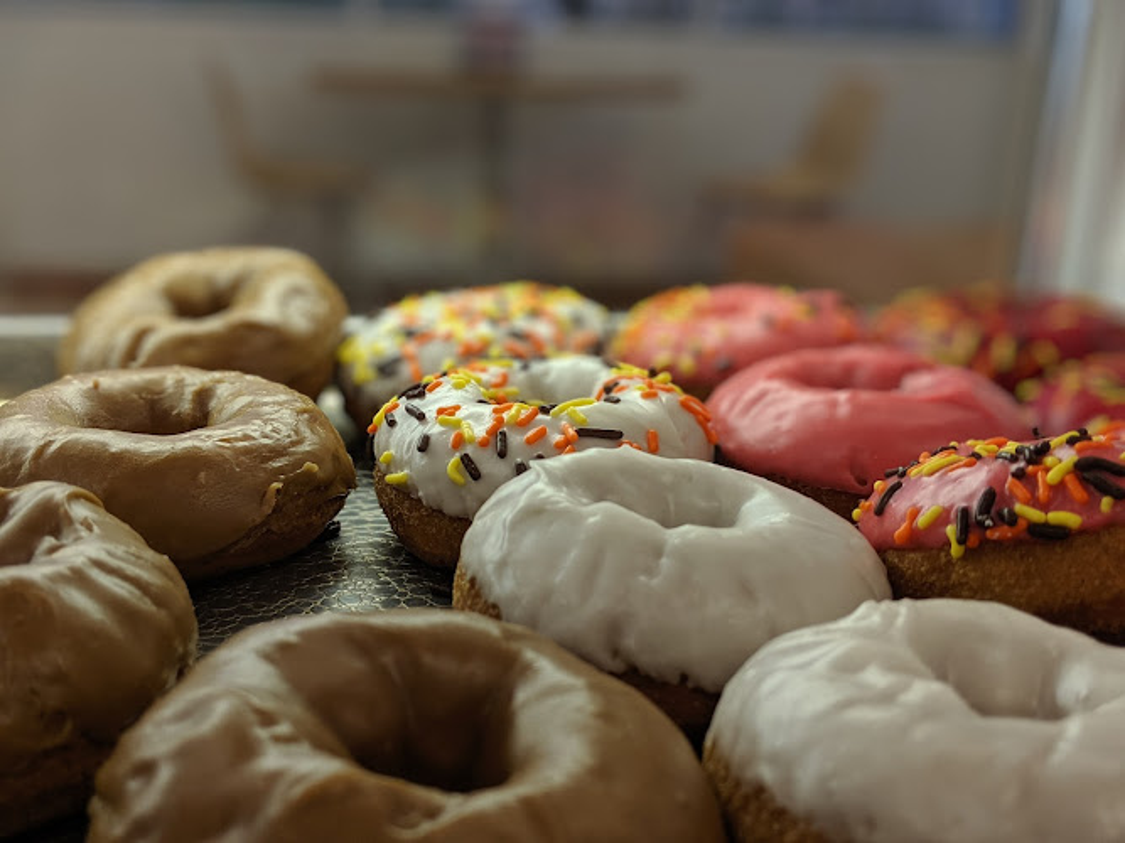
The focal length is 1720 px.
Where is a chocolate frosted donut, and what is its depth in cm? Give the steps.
Position in the image: (213, 317)
Endpoints: (71, 324), (344, 314)
Apparent span = sqrt((344 - 71)^2 + (324 - 314)^2) = 273 px
Actual span ≈ 8.6 cm
Depth = focal length * actual span / apparent span = 1720 * 8.6 / 273 = 54.2 cm
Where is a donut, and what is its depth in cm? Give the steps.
Position in the image: (660, 567)
Endpoints: (461, 550), (889, 587)
Apparent span = sqrt((889 - 461)^2 + (587 - 550)^2) = 430 px
Actual span ≈ 9.6 cm
Depth = focal length * actual span / apparent span = 1720 * 9.6 / 430 = 38.4 cm
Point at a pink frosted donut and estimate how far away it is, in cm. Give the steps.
Position in the image: (852, 417)
Endpoints: (717, 427), (1017, 407)
Apparent span = sqrt((1017 - 717)^2 + (427 - 407)^2) = 301 px
Actual span ≈ 8.4 cm
Depth = focal length * actual span / apparent span = 1720 * 8.4 / 301 = 48.0 cm
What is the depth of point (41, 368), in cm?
60.4
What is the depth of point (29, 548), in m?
0.383
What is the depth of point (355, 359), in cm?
53.9
